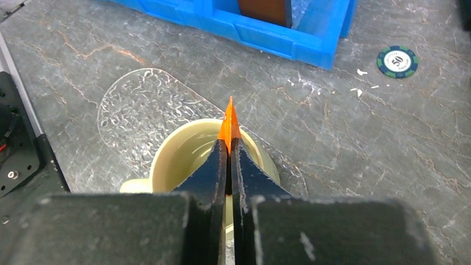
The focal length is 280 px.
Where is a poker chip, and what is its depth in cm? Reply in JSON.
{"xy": [396, 59], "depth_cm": 29.8}
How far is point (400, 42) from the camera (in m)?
0.31
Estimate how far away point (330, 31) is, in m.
0.25
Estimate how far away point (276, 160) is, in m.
0.29
